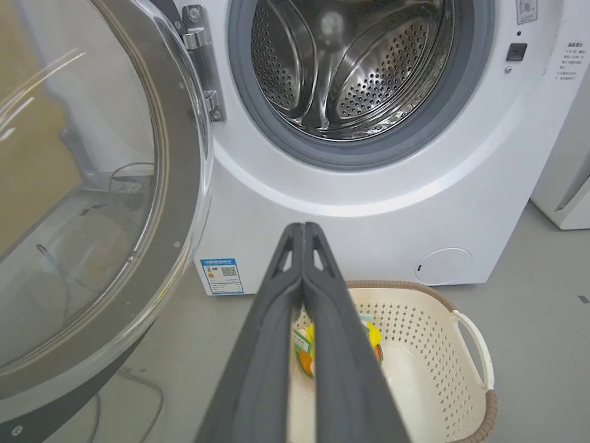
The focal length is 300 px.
- Is the spot at pixel 293,22 farther from the camera than the spot at pixel 514,126, or is it the other way around?
1. the spot at pixel 514,126
2. the spot at pixel 293,22
- 2.
- need distance the spot at pixel 293,22 to the spot at pixel 380,245
1. 109.2 cm
2. 53.0 cm
3. 225.2 cm
4. 464.1 cm
- 2.
- What's the distance to the spot at pixel 558,272 from the camera position?
1. 144.8 cm
2. 66.4 cm
- 2.
- Which of the spot at pixel 472,153 and the spot at pixel 390,45 is at the greater distance from the camera?
1. the spot at pixel 390,45
2. the spot at pixel 472,153
- 1.
